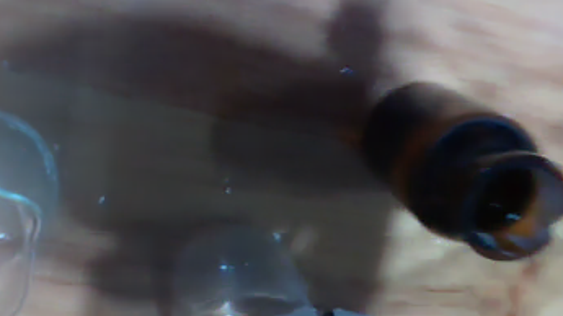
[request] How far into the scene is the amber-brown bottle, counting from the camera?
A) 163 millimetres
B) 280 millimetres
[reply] B
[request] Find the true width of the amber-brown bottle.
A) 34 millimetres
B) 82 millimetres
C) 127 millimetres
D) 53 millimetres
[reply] D
